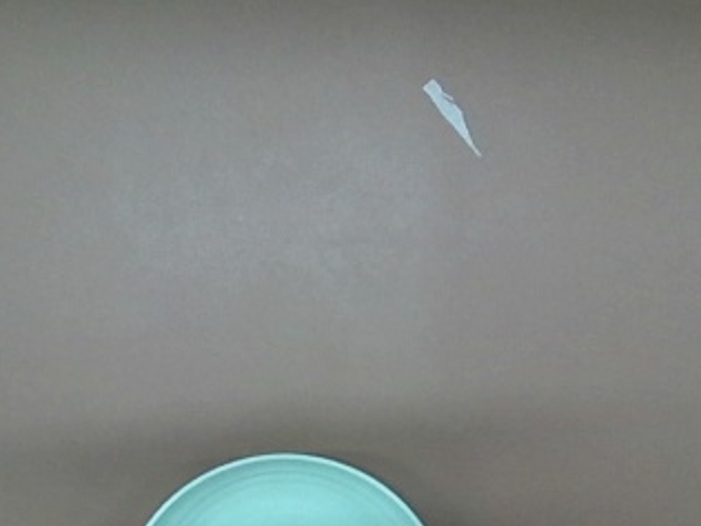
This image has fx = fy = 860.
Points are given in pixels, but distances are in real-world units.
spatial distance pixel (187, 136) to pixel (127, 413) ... 6.7 inches.
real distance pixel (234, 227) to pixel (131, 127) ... 3.3 inches.
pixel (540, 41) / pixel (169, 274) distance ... 10.4 inches.
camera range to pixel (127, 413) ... 20.3 inches.
